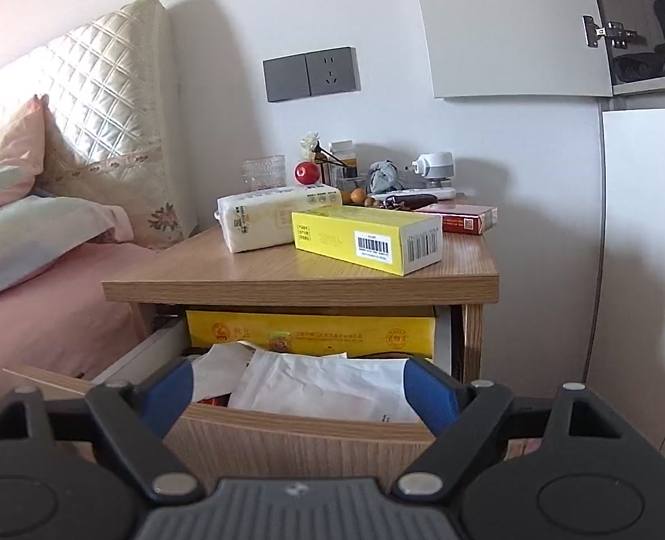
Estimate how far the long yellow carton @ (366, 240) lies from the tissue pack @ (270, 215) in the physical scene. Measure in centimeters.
15.0 cm
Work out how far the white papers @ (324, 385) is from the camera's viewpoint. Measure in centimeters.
39.7 cm
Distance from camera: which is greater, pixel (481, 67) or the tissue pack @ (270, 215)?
pixel (481, 67)
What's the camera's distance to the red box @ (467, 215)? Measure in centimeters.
44.7 cm
